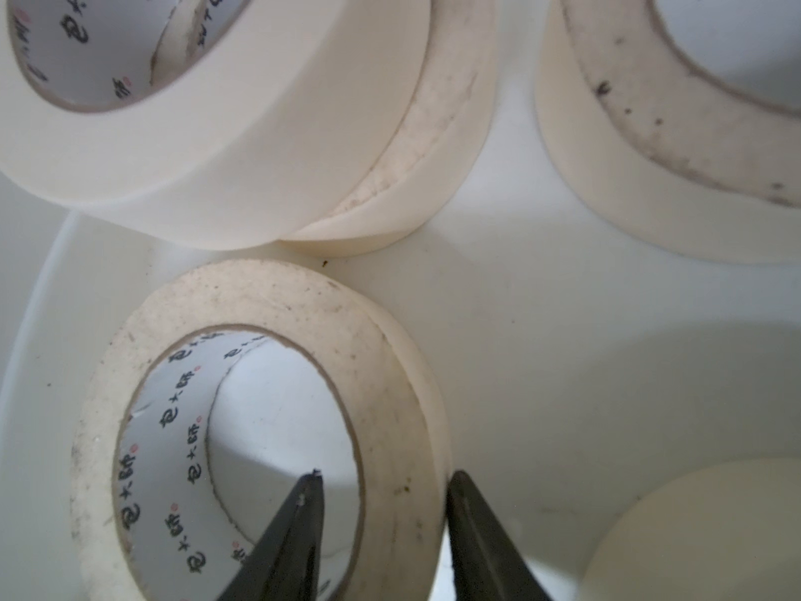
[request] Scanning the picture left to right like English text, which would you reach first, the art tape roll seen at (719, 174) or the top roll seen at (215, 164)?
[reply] The top roll.
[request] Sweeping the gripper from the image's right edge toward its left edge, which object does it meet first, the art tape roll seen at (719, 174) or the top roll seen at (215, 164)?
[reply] The art tape roll.
